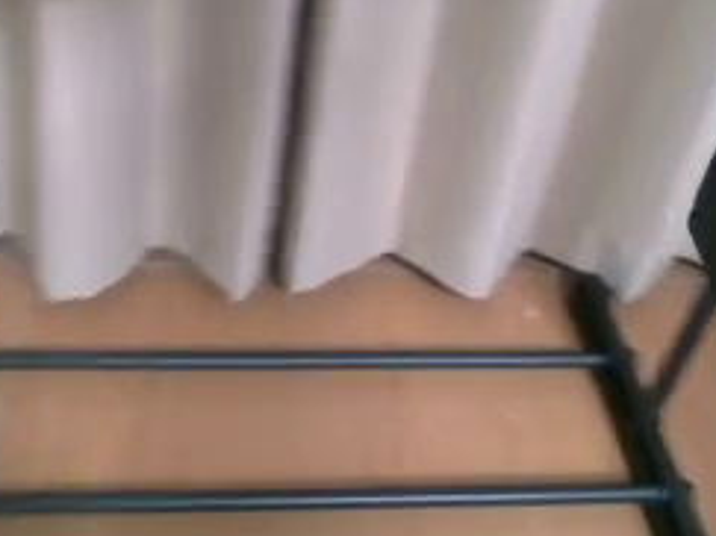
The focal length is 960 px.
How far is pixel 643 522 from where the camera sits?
96.8 centimetres

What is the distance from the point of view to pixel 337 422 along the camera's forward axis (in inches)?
39.25

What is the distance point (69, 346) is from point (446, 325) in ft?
1.379

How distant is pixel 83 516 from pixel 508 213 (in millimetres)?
521

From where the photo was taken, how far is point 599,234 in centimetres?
111.3

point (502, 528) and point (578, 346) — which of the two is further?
point (578, 346)

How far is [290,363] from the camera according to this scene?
3.390 ft

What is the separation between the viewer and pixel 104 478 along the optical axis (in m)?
0.916

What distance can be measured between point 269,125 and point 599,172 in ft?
1.255

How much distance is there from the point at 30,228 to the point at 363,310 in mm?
380

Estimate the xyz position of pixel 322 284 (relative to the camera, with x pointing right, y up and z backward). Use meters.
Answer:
(-0.041, -0.017, -1.080)

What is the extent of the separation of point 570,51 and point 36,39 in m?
0.489

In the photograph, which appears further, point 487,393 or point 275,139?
point 487,393

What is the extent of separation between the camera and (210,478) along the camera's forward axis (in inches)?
36.68

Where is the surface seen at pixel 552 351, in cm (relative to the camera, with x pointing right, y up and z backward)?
(21.4, -9.2, -109.8)

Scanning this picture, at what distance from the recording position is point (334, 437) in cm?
98.5

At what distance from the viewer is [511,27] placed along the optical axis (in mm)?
876

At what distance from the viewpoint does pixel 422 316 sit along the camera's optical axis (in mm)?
1115

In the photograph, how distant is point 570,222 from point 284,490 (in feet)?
1.496

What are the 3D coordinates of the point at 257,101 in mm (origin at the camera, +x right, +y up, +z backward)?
(-93, 154, -878)
